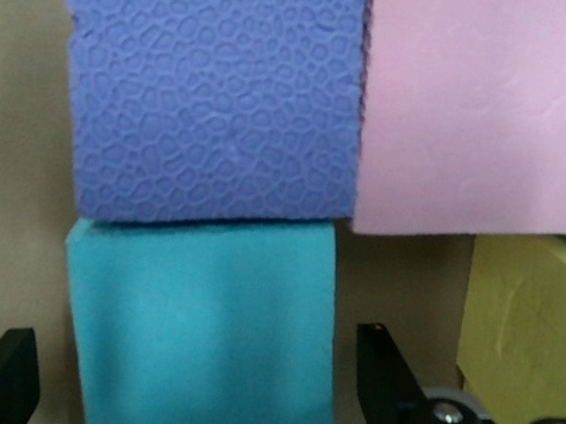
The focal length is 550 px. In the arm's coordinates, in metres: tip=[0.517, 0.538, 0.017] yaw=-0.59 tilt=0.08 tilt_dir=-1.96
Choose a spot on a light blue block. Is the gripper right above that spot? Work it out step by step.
Light blue block: pixel (200, 339)
Going straight down, the gripper lands at: (199, 333)
Error right in the picture ~ 0.003 m
Error up in the picture ~ 0.021 m
Picture right, in the arm's axes = (cos(yaw), sin(yaw)) = (cos(-0.59), sin(-0.59)) = (0.831, -0.556)
Picture up, in the arm's axes = (-sin(yaw), cos(yaw)) = (0.556, 0.831)
Move = error right * picture right + error up * picture up = 0.003 * (0.831, -0.556) + 0.021 * (0.556, 0.831) = (0.014, 0.016) m
Target = tip + move = (0.517, 0.538) + (0.014, 0.016) = (0.531, 0.554) m
Distance to move = sqrt(0.014**2 + 0.016**2) = 0.021 m
Lined up (within 0.02 m)? 0.021 >= 0.02, so no
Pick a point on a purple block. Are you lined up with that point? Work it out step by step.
Purple block: pixel (215, 75)
Going straight down, the gripper lands at: (199, 333)
Error right in the picture ~ 0.007 m
Error up in the picture ~ 0.082 m
Picture right, in the arm's axes = (cos(yaw), sin(yaw)) = (cos(-0.59), sin(-0.59)) = (0.831, -0.556)
Picture up, in the arm's axes = (-sin(yaw), cos(yaw)) = (0.556, 0.831)
Move = error right * picture right + error up * picture up = 0.007 * (0.831, -0.556) + 0.082 * (0.556, 0.831) = (0.051, 0.064) m
Target = tip + move = (0.517, 0.538) + (0.051, 0.064) = (0.568, 0.602) m
Distance to move = sqrt(0.051**2 + 0.064**2) = 0.082 m
Lined up (within 0.02 m)? 0.082 >= 0.02, so no
